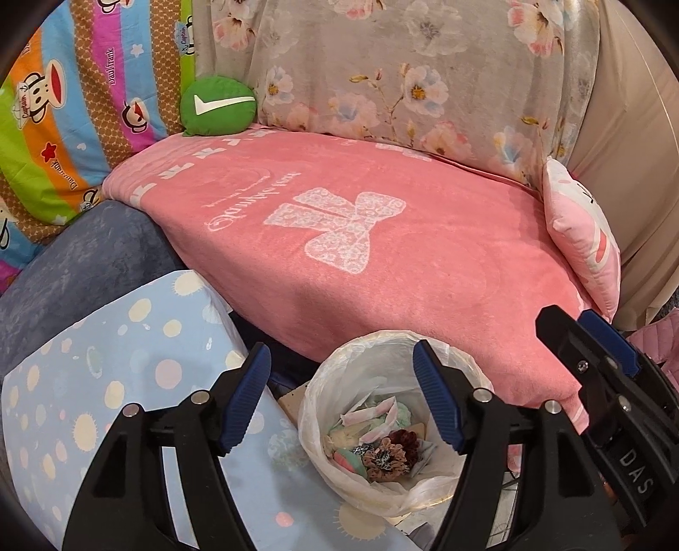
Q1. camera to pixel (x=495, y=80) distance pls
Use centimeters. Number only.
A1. 51.3

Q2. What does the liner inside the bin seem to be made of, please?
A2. It seems to be made of thin, translucent plastic.

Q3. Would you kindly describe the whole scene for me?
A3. A sofa-like seat is covered with a pink blanket that has a white bow design, with a floral fabric behind it and cushions at either end. In front of it are a lined bin holding several small, colorful items and a light blue surface with a dotted pattern. Black gripper fingers with blue pads reach in from the bottom and right of the view.

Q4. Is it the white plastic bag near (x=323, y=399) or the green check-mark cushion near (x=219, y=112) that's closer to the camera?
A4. white plastic bag

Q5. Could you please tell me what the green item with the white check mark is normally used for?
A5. Leaning on or decorating a seat.

